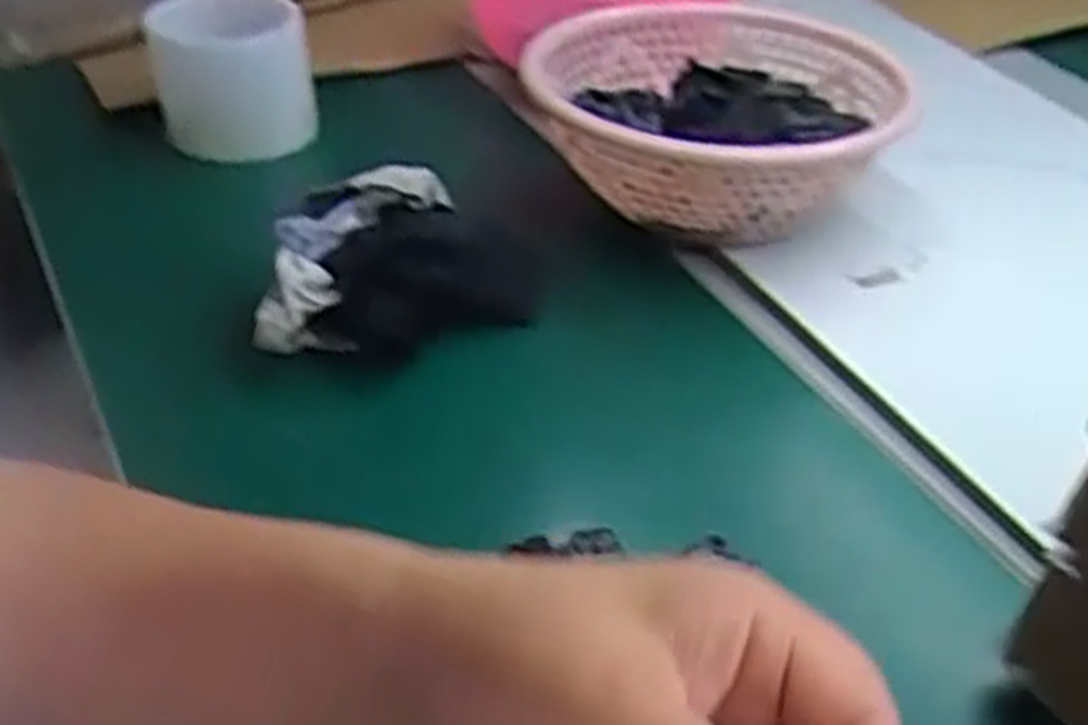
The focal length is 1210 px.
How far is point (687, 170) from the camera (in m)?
0.65
